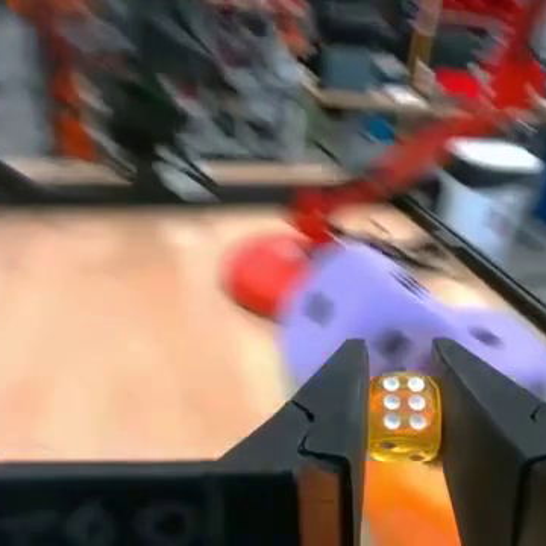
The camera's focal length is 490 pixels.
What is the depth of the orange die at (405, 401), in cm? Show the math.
Physical size ~ 1.6 cm
Edge pixels: (404, 459), (407, 371)
Apparent size = sqrt((407 - 404)**2 + (459 - 371)**2) = 88 px
Distance = focal length * physical size / apparent size = 490 * 1.6 / 88 = 8.9 cm
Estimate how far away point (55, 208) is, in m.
0.586
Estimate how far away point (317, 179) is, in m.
0.761
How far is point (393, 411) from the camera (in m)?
0.092
